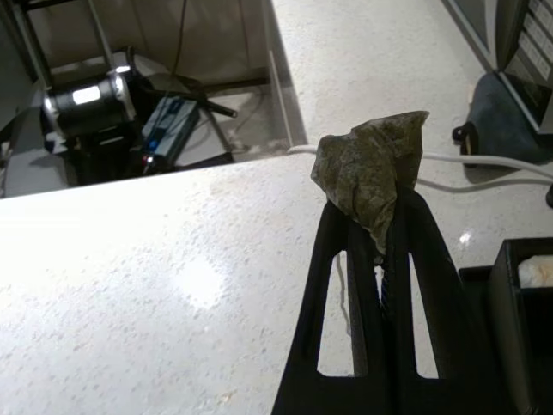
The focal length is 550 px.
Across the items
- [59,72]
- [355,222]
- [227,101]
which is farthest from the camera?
[227,101]

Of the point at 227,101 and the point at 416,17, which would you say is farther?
the point at 227,101

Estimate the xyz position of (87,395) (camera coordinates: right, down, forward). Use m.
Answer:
(-0.145, 0.146, 0.437)

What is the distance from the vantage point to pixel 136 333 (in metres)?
0.46

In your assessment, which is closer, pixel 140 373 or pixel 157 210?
pixel 140 373

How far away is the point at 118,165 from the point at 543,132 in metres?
1.14

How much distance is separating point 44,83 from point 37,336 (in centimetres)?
96.2

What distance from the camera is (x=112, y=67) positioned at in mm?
1285

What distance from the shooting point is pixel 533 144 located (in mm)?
512

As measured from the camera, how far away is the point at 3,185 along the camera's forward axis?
4.822 ft

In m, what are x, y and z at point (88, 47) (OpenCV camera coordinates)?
(-0.459, -0.393, 1.421)

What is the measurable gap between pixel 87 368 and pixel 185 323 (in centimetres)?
8.3

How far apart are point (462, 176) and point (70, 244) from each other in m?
0.38

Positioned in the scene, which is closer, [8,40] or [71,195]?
[71,195]

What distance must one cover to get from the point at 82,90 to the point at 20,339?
89.7 centimetres

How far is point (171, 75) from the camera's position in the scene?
1599 millimetres

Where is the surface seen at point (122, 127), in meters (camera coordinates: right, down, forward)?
(-0.365, -0.190, 1.367)

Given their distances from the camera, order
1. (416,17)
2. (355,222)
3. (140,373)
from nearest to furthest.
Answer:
(355,222) < (140,373) < (416,17)

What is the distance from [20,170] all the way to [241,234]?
1183 mm

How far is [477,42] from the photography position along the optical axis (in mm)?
595

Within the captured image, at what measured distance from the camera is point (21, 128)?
5.217ft

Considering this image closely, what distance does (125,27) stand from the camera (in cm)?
153.9

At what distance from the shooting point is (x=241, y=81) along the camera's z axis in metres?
1.69
